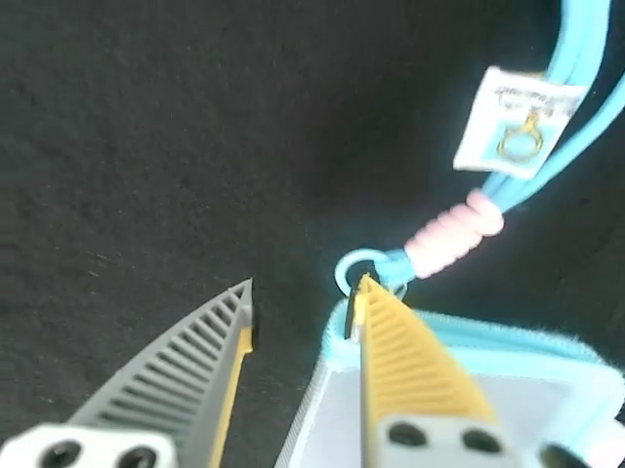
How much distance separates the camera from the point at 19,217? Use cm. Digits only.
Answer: 15.1
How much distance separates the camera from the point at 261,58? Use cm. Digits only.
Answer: 12.9
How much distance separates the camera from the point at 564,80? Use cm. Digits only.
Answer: 11.5
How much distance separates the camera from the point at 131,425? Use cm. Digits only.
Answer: 7.9
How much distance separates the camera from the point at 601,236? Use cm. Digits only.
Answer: 15.5
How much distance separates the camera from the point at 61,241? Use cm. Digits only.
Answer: 15.5
